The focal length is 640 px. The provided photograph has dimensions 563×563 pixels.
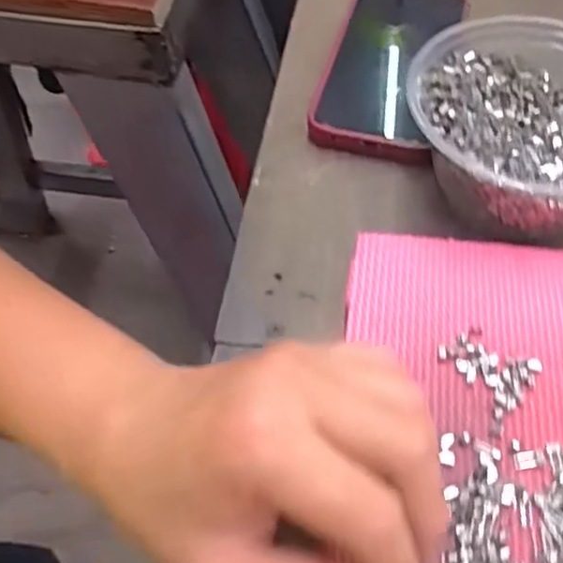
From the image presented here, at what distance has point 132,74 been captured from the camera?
602mm

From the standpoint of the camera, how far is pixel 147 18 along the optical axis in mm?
556

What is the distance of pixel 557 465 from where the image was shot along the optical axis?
23.9cm

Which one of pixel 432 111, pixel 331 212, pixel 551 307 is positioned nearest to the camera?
pixel 551 307

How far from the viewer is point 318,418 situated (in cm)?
18.0

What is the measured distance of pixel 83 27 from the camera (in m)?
0.578

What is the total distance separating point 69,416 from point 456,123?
22.1 cm

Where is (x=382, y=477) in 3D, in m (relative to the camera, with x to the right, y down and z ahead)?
(0.029, 0.056, 0.177)

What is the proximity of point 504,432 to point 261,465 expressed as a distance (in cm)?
12.5

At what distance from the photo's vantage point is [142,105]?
0.623m

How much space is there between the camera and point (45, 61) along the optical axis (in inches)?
24.20

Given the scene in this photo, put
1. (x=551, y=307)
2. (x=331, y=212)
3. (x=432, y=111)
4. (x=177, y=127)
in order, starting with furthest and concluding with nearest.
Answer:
(x=177, y=127) > (x=331, y=212) > (x=432, y=111) > (x=551, y=307)

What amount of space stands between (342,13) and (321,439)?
1.158 ft

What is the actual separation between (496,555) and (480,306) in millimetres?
117

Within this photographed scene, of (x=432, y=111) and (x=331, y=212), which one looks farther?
(x=331, y=212)

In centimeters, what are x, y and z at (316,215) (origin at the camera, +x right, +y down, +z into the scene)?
(2.1, -3.5, 36.2)

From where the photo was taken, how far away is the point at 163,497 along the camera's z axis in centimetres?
18.9

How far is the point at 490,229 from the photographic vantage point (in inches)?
12.84

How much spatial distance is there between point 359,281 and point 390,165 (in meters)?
0.101

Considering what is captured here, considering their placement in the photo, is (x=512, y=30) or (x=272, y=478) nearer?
(x=272, y=478)

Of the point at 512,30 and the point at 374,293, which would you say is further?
the point at 512,30

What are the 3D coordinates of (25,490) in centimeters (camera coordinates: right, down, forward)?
(-16.8, 14.2, 45.1)

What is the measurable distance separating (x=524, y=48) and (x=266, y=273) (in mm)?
192
